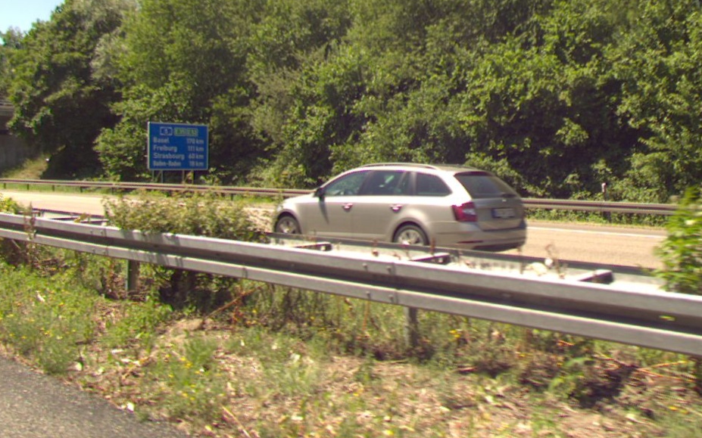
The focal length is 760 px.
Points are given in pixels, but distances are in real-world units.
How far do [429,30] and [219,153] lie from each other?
69.3 feet

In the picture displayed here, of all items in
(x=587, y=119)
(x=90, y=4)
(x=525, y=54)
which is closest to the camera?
(x=587, y=119)

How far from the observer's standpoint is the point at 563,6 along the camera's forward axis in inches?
1178

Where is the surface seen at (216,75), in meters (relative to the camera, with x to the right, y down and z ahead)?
(-9.20, -9.63, 52.16)

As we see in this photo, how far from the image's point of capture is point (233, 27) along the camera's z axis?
166ft

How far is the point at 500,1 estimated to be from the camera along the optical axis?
33.7 m

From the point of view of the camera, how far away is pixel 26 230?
9078 millimetres

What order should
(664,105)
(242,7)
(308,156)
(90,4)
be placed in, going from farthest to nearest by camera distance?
(90,4), (242,7), (308,156), (664,105)

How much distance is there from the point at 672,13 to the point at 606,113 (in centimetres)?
447

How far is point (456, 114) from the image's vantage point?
32.5 m

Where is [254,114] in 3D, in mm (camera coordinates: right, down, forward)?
(-6008, -6434, 47922)

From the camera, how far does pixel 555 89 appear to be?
95.4 ft

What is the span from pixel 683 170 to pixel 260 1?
107 feet

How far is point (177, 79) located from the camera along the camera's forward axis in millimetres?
51451

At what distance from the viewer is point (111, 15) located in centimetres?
6446

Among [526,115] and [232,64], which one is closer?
[526,115]

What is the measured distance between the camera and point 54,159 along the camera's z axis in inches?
2595

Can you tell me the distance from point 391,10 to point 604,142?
1435 cm

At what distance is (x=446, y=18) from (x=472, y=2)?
5.31 feet

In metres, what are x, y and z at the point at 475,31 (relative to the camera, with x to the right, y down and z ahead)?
(5.97, -8.67, 34.99)

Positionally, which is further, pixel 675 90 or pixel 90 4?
pixel 90 4

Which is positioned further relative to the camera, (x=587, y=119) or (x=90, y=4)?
(x=90, y=4)

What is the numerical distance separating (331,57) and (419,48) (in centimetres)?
863
